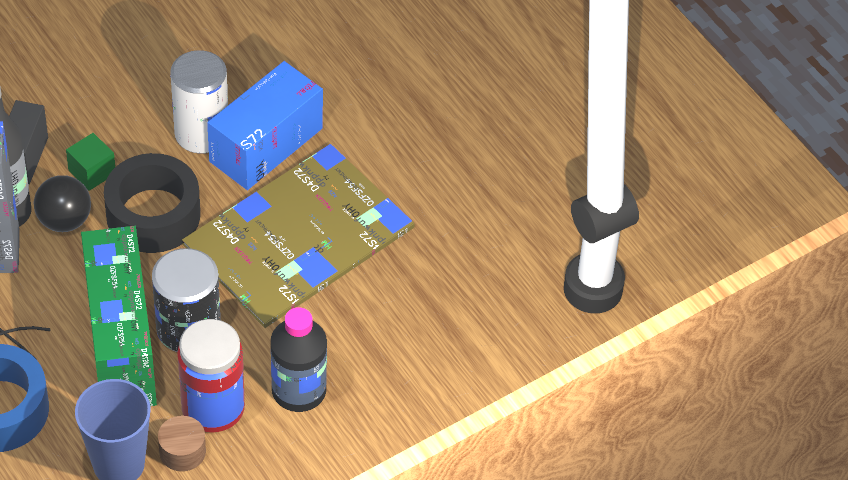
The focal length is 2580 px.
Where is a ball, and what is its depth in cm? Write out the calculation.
Position in the image: (62, 203)
Endpoints: (34, 203), (90, 203)
Span in pixels = 90 − 34 = 56 px
Actual span ≈ 6.5 cm
Depth = focal length × actual span ÷ span in pixels = 2580 × 6.5 ÷ 56 = 299.5 cm
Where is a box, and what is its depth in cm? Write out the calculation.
Position in the image: (265, 125)
Endpoints: (215, 165), (315, 83)
Span in pixels = √((315 − 215)² + (165 − 83)²) = 129 px
Actual span ≈ 15.5 cm
Depth = focal length × actual span ÷ span in pixels = 2580 × 15.5 ÷ 129 = 310.0 cm
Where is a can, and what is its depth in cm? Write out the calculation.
Position in the image: (197, 97)
Endpoints: (172, 101), (227, 101)
Span in pixels = 227 − 172 = 55 px
Actual span ≈ 6.5 cm
Depth = focal length × actual span ÷ span in pixels = 2580 × 6.5 ÷ 55 = 304.9 cm
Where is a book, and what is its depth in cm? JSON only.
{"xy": [299, 234], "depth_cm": 303.8}
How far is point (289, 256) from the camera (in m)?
3.02
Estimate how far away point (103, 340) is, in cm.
282.5
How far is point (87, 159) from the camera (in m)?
3.05
